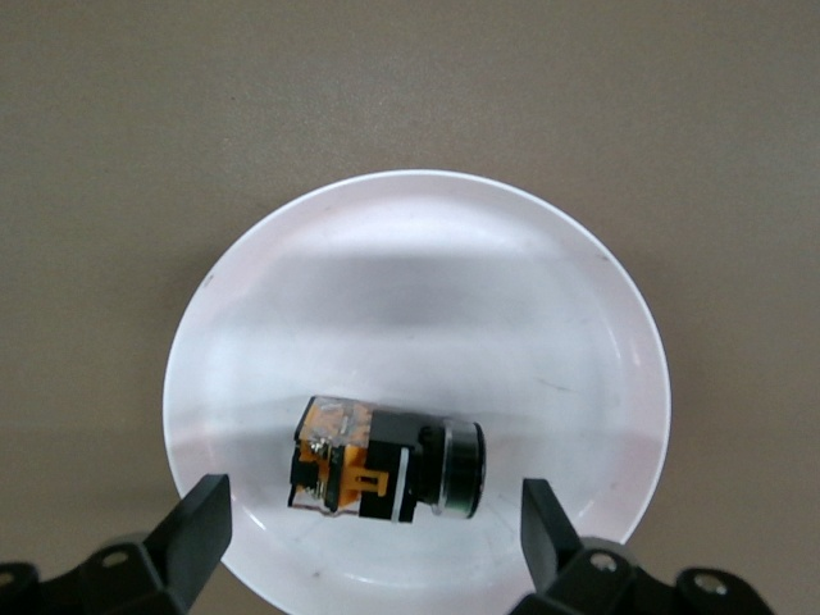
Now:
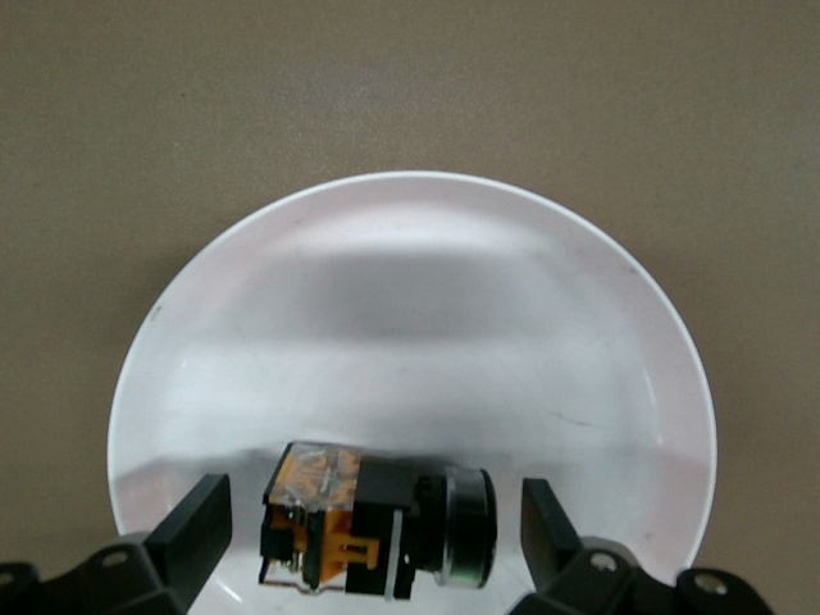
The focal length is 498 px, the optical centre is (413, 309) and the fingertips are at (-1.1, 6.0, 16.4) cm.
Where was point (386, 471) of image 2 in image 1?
[394, 420]
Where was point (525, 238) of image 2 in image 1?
[519, 230]
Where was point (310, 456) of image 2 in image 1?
[330, 407]
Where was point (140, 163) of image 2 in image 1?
[194, 155]
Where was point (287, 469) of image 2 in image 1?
[312, 415]
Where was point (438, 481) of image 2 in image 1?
[438, 429]
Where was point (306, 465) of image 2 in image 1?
[328, 413]
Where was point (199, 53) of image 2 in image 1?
[247, 63]
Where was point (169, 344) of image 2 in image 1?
[217, 309]
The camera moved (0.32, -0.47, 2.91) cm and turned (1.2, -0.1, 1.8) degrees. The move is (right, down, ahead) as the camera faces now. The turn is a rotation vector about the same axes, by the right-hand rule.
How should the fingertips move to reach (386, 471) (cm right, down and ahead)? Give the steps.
In image 1: (394, 420)
Lens distortion: small
Corrected for the turn = (394, 420) rotated by (-1.2, 0.1, -1.8) degrees = (398, 432)
Parallax in y = 432 - 471 = -39 px
Pixels from centre = 432 - 309 = 123 px
Depth = (focal length × move down - pixels from centre × move ahead) / parallax = (498 × (-0.47) - 123 × 2.91) / (-39) = (-234.06 - 357.93) / (-39) = -591.99 / (-39) = 15.2 cm
Right of the camera = (x - centre x) × depth / focal length = (386 - 413) × 15.2 / 498 = -0.8 cm
Down from the camera = (y - centre y) × depth / focal length = (471 - 309) × 15.2 / 498 = 4.9 cm
From the fingertips = (right, down, depth) - fingertips = (-0.8, 4.9, 15.2) - (-1.1, 6.0, 16.4) = (0.3, -1.1, -1.2) cm
Is that point where the fingertips would close? maybe
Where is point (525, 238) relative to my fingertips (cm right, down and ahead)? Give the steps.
In image 1: (519, 230)
Lens distortion: small
Corrected for the turn = (519, 230) rotated by (-1.2, 0.1, -1.8) degrees = (517, 237)
Parallax in x = 517 - 525 = -8 px, too small to triangulate
Depth by eye ≈ 15.0 cm
Right of the camera = (x - centre x) × depth / focal length = (525 - 413) × 15.0 / 498 = 3.4 cm
Down from the camera = (y - centre y) × depth / focal length = (238 - 309) × 15.0 / 498 = -2.1 cm
From the fingertips = (right, down, depth) - fingertips = (3.4, -2.1, 15.0) - (-1.1, 6.0, 16.4) = (4.5, -8.1, -1.4) cm
Is that point where the fingertips would close? no
